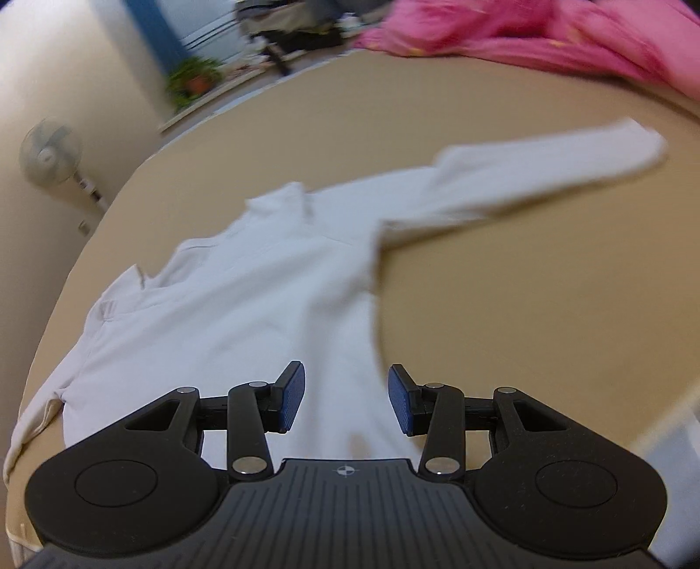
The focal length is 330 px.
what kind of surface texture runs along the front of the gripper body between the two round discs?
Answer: fine parallel ridges
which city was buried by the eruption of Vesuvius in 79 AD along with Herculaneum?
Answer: Pompeii
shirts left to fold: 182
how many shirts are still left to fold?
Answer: There are 182 shirts left to fold.
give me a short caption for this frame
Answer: Gripper above a white shirt laid out on a tan surface
Report the depth value at the potted plant seen at (191, 79). Reply in plain English.
Answer: The potted plant seen at (191, 79) sits about 174.7 cm away.
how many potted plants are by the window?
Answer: one
